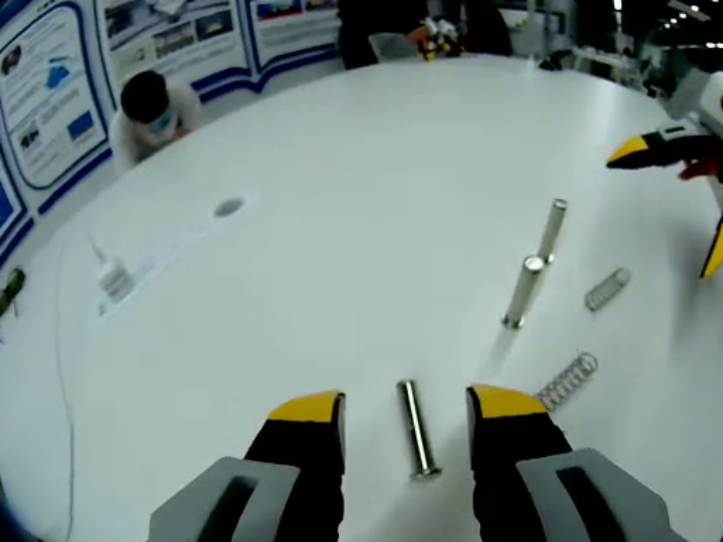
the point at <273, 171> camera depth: 15.6 inches
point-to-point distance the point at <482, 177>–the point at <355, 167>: 6.3 inches
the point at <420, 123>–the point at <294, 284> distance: 14.5 inches
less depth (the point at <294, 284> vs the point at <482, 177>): The point at <294, 284>
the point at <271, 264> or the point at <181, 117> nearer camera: The point at <271, 264>
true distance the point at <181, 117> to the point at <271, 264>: 44.0 inches
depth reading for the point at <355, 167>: 14.4 inches
